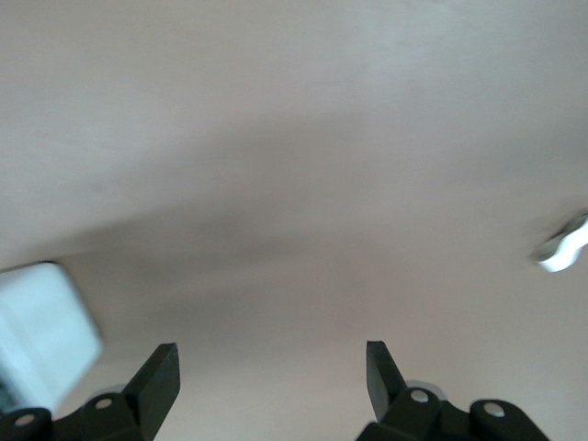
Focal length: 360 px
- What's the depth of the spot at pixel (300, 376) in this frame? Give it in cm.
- 45.7 cm
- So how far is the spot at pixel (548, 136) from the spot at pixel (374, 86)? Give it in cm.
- 17.2 cm
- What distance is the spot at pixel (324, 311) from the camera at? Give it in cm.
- 42.1 cm
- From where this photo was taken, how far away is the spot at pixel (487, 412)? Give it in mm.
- 97 mm
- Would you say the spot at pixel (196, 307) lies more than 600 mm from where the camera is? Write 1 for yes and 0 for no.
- 0
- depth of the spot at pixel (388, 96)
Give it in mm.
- 333 mm
